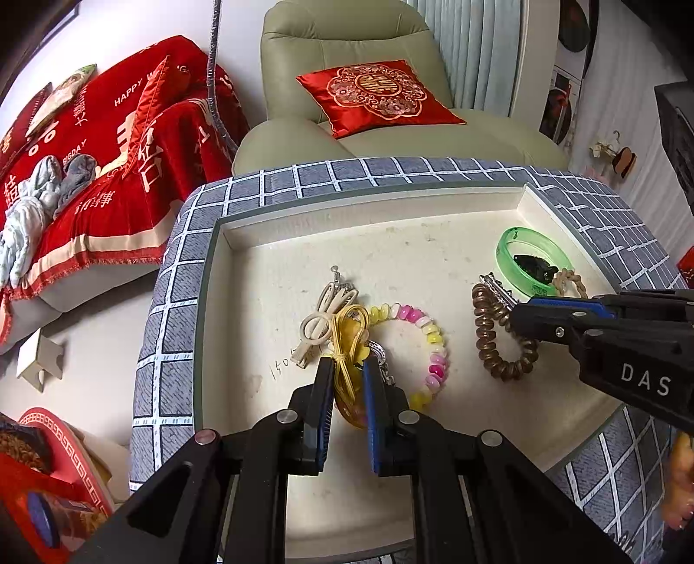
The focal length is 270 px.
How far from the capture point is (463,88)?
2.775 feet

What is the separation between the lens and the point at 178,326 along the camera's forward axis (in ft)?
0.52

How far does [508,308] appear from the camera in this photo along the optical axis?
0.498 ft

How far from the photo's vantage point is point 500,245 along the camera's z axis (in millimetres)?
181

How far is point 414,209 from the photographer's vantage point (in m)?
0.21

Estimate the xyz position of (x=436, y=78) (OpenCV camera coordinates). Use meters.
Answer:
(0.366, -0.929, 0.816)

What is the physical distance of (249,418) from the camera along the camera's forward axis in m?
0.12

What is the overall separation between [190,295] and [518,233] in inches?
10.67

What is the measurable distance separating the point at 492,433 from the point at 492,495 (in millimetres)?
23

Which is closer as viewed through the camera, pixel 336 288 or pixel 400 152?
pixel 336 288

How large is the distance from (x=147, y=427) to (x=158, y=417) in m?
0.01

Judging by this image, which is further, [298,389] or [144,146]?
[144,146]

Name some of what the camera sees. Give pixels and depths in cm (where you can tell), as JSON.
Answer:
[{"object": "red sofa throw", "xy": [108, 143]}, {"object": "cream tray", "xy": [434, 247], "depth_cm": 19.6}, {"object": "grey grid-pattern cloth", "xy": [347, 173], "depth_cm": 27.6}]

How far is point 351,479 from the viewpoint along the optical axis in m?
0.11

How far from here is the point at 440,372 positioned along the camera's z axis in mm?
132

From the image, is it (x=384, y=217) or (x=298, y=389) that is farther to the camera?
(x=384, y=217)

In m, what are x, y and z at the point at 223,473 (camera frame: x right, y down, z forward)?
(-0.038, 0.053, 0.061)

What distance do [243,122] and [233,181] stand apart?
1.13m
